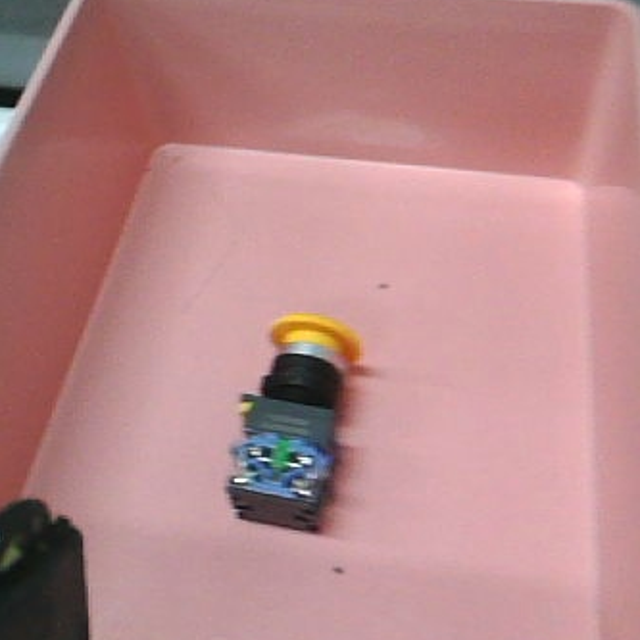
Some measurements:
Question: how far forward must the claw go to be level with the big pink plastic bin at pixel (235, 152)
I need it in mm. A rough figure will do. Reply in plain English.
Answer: Roughly 378 mm ahead of the tips.

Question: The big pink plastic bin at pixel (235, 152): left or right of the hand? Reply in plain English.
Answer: I'd say left.

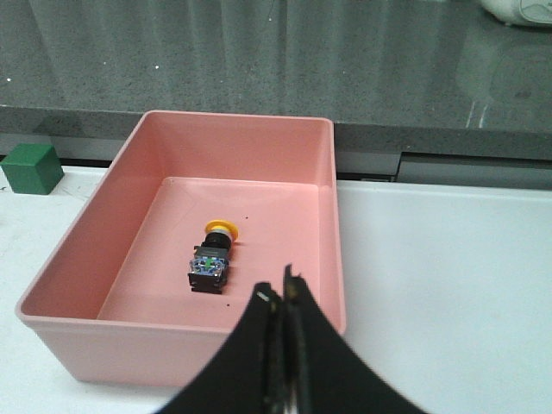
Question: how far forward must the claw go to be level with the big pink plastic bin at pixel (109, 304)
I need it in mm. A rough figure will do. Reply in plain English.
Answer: Roughly 266 mm ahead of the tips.

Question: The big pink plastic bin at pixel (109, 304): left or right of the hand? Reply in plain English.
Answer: I'd say left.

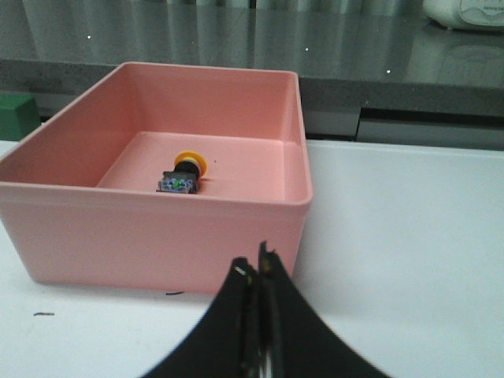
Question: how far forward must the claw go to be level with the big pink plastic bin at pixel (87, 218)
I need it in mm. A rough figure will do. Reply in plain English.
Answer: Roughly 154 mm ahead of the tips.

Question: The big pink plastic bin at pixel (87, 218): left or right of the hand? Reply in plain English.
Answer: I'd say left.

